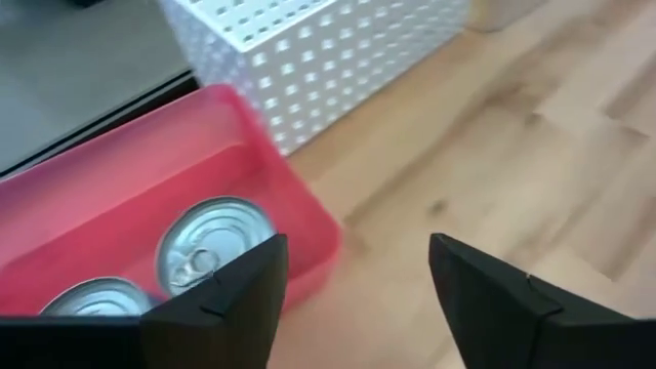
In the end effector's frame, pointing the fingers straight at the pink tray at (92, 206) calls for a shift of 8.7 inches to the left and 2.4 inches down.
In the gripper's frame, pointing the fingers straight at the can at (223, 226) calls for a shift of 3.5 inches to the left and 2.2 inches down.
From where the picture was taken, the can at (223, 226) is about 9.7 inches away.
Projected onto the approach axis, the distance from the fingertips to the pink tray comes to 6.7 inches.
